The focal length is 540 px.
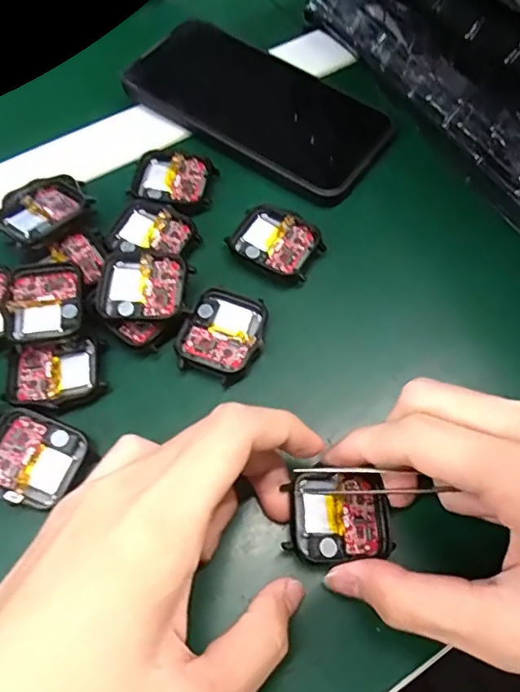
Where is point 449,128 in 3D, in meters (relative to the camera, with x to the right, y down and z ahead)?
(0.110, -0.126, 0.314)

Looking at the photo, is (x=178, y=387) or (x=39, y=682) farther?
(x=178, y=387)

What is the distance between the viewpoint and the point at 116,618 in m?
0.163

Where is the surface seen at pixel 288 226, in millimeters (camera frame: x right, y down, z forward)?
(15, -65, 297)

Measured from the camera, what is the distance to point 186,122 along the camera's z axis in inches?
12.91

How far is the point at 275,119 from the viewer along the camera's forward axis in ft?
1.101

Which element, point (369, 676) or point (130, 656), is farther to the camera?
point (369, 676)

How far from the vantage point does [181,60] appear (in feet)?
1.147

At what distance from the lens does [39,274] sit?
270mm

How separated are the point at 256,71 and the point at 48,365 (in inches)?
8.86

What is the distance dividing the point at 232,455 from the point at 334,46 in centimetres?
31.3

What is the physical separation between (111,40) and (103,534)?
48.5 centimetres

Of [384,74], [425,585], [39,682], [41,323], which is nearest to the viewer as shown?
[39,682]

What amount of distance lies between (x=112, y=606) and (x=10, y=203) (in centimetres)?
22.4

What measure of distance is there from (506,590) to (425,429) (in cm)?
5.9

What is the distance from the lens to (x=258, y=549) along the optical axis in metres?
0.231

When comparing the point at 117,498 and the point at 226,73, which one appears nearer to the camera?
the point at 117,498

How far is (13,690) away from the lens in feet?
0.522

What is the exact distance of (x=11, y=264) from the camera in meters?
0.283

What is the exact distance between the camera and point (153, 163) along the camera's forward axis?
12.45 inches

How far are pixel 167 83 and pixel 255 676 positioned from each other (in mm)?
333

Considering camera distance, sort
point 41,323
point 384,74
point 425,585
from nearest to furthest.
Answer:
point 425,585 → point 41,323 → point 384,74

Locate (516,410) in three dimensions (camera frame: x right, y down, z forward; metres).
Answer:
(0.091, 0.023, 0.192)
